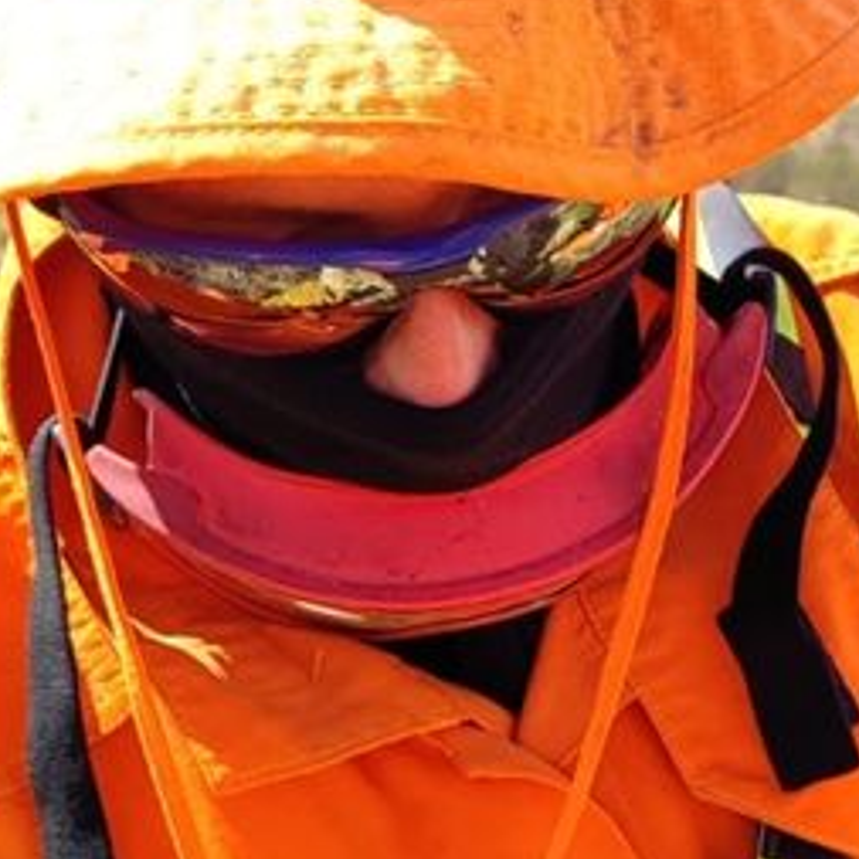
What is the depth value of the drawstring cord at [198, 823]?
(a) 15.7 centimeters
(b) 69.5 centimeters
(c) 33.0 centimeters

(b) 69.5 centimeters

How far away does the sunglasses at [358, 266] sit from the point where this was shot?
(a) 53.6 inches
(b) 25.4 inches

(b) 25.4 inches

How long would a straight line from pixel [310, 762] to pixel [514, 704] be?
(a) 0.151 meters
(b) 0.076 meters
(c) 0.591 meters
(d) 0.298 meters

(b) 0.076 meters

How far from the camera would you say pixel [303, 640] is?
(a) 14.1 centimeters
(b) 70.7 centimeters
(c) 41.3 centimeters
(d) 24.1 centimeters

(b) 70.7 centimeters

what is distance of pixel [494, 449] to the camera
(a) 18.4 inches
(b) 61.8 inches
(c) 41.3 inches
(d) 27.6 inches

(d) 27.6 inches

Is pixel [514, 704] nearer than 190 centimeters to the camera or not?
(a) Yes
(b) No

(a) Yes

